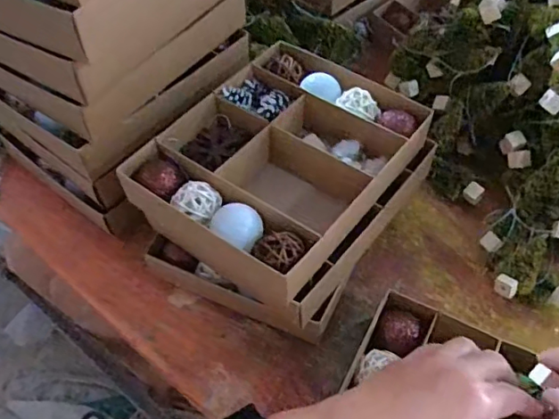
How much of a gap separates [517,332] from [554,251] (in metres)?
0.09

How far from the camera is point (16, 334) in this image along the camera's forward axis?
47.58 inches

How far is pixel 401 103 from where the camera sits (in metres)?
0.46

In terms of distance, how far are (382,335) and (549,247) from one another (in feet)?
0.60

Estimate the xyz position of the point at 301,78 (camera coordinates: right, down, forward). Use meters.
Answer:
(0.020, -0.119, 0.493)

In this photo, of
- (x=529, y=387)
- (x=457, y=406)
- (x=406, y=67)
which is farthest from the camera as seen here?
(x=406, y=67)

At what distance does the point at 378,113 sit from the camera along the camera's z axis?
469 mm

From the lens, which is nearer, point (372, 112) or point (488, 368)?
point (488, 368)

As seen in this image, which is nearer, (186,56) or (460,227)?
(186,56)

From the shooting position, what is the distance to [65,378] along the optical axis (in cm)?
118.6

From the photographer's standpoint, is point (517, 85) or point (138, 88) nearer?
point (138, 88)

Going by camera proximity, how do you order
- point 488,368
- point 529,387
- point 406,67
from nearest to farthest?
point 488,368 → point 529,387 → point 406,67

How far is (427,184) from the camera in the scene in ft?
1.83

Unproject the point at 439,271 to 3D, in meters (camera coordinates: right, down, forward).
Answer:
(0.149, 0.058, 0.505)

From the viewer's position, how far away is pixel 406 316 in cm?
43.5

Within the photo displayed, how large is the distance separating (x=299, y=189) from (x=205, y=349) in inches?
6.23

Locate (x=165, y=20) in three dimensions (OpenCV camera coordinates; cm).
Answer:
(-9.0, -14.9, 43.1)

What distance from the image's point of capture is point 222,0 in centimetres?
47.9

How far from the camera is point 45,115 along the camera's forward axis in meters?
0.48

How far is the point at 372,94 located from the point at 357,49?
192 mm

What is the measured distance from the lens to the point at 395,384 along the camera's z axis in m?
0.32

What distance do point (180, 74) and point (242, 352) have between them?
249 mm

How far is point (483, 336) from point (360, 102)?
21.5 cm
